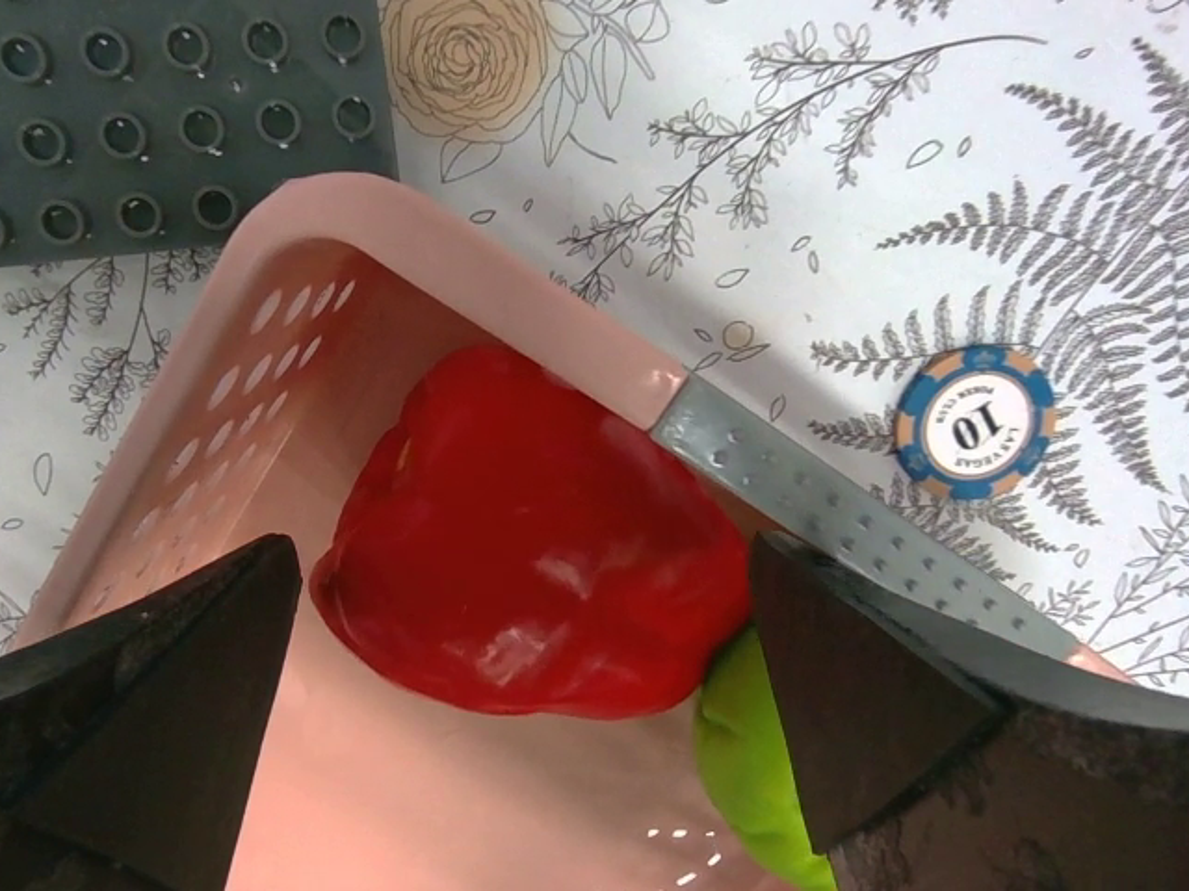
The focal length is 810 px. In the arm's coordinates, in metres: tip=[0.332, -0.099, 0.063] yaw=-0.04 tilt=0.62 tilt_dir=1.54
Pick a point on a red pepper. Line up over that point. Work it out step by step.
Red pepper: at (532, 580)
Where the gripper would land: (521, 553)
Gap right in the image ≈ 0.002 m
Gap up in the image ≈ -0.003 m
Image right, in the arm's axes = (cos(yaw), sin(yaw)) = (cos(-0.04), sin(-0.04)) = (0.999, -0.040)
Image up, in the arm's axes = (-sin(yaw), cos(yaw)) = (0.040, 0.999)
Move = gap right · image right + gap up · image up = 0.002 · (0.999, -0.040) + (-0.003) · (0.040, 0.999) = (0.002, -0.003) m
Goal = tip + move = (0.332, -0.099) + (0.002, -0.003) = (0.334, -0.102) m
Length of the move = √(0.002² + (-0.003)²) = 0.004 m
Lined up already (within 0.02 m)? 0.004 < 0.02, so yes
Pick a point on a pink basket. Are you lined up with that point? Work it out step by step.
Pink basket: at (417, 797)
Where the gripper would land: (521, 553)
Gap right in the image ≈ -0.033 m
Gap up in the image ≈ -0.100 m
Image right, in the arm's axes = (cos(yaw), sin(yaw)) = (cos(-0.04), sin(-0.04)) = (0.999, -0.040)
Image up, in the arm's axes = (-sin(yaw), cos(yaw)) = (0.040, 0.999)
Move = gap right · image right + gap up · image up = -0.033 · (0.999, -0.040) + (-0.100) · (0.040, 0.999) = (-0.037, -0.099) m
Goal = tip + move = (0.332, -0.099) + (-0.037, -0.099) = (0.295, -0.198) m
Length of the move = √((-0.037)² + (-0.099)²) = 0.106 m
Lined up (within 0.02 m)? 0.106 ≥ 0.02, so no
